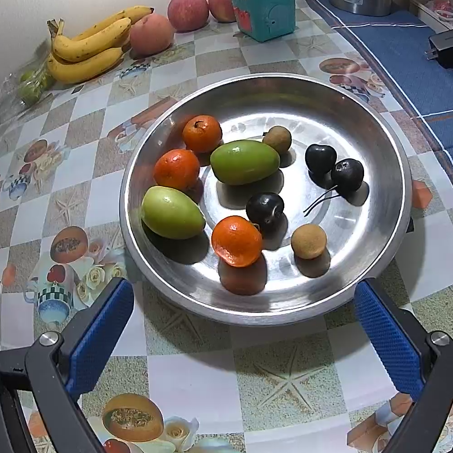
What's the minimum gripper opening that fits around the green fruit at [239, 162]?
4 centimeters
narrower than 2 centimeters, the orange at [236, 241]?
no
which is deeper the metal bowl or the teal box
the teal box
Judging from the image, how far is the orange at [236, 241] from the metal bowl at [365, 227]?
10 centimeters
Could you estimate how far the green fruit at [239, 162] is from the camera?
22 centimeters
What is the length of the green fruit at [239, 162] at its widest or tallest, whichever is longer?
5 centimeters
